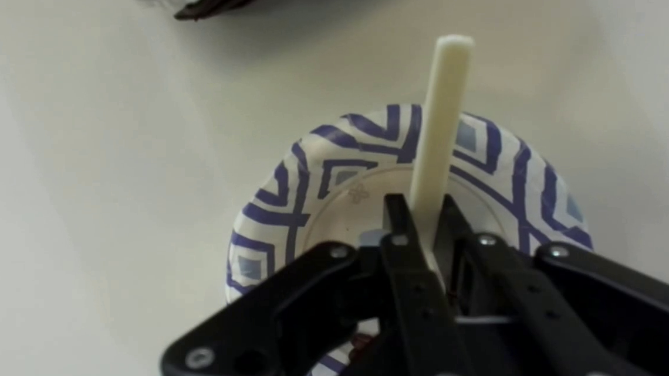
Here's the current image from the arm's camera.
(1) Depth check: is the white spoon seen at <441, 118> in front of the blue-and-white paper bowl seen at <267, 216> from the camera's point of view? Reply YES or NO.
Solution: YES
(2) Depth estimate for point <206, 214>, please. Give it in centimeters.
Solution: approx. 21.6 centimeters
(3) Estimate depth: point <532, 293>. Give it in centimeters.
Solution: approx. 9.5 centimeters
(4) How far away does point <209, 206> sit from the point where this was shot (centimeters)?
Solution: approx. 21.6 centimeters
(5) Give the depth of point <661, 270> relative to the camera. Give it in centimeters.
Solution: approx. 20.7 centimeters
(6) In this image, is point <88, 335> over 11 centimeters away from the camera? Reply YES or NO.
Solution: YES
